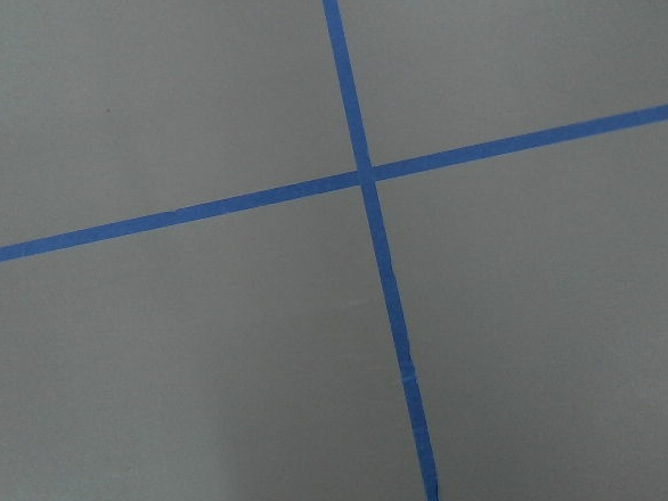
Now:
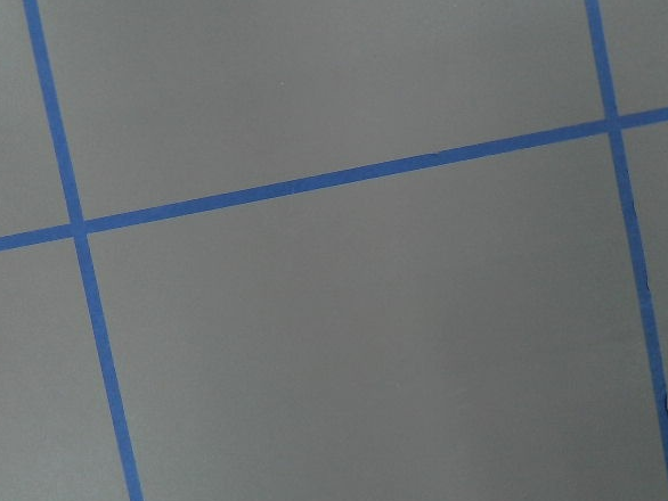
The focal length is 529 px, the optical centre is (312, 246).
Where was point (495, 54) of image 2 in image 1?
[235, 103]
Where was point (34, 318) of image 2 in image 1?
out of view
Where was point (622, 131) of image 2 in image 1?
[376, 183]
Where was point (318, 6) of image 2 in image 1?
[52, 58]
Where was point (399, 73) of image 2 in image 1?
[134, 125]
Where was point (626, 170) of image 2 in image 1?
[382, 226]
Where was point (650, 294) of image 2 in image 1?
[414, 365]
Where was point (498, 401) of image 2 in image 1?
[244, 484]
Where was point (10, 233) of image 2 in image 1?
out of view
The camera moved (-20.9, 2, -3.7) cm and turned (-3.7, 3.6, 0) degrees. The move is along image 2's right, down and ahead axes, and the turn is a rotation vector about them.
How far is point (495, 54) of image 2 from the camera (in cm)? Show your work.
Match in image 1: (235, 103)
Lens distortion: small
Corrected for the turn = (235, 103) rotated by (3.7, -3.6, 0) degrees = (199, 64)
Parallax in x = 199 - 495 = -296 px
Pixels from centre = 199 - 312 = -113 px
Depth = (focal length * move right - pixels from centre * move ahead) / parallax = (529 * (-20.9) - (-113) * (-3.7)) / (-296) = (-11056.1 - 418.1) / (-296) = -11474.2 / (-296) = 38.8 cm
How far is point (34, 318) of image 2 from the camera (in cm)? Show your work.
Match in image 1: out of view, so can't triangulate
Estimated depth ~ 39.4 cm
